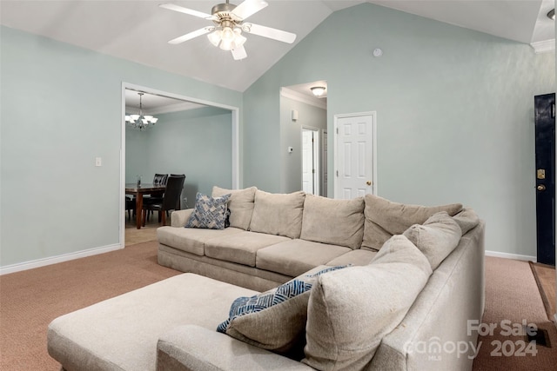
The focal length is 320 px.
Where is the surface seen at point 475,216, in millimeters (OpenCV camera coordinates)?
(1321, 210, 2154)

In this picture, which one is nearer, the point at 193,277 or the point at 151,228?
the point at 193,277

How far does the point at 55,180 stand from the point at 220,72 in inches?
117

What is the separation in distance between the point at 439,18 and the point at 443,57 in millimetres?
497

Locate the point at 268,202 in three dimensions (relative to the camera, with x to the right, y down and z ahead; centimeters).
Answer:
(-11, 19, 345)

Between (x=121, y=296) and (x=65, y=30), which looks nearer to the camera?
(x=121, y=296)

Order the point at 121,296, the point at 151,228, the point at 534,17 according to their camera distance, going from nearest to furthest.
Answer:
the point at 121,296 → the point at 534,17 → the point at 151,228

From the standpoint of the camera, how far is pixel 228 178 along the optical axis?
691 cm

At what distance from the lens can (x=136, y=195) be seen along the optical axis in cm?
579

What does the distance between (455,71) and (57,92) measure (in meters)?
4.88

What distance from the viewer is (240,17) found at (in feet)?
8.86

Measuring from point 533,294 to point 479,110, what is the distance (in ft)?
7.59

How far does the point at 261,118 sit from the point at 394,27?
8.71 ft

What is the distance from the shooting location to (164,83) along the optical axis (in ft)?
15.9

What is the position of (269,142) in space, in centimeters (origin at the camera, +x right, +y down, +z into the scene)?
(-17, -81, 597)

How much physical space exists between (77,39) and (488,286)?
5.11m

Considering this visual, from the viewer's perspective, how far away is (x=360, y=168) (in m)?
5.00

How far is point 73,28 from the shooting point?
3596 mm

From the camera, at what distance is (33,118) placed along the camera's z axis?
350cm

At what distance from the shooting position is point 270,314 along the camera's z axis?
0.94 m

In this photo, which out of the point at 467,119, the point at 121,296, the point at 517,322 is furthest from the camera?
the point at 467,119

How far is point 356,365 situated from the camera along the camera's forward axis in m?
0.81

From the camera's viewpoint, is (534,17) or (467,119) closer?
(534,17)
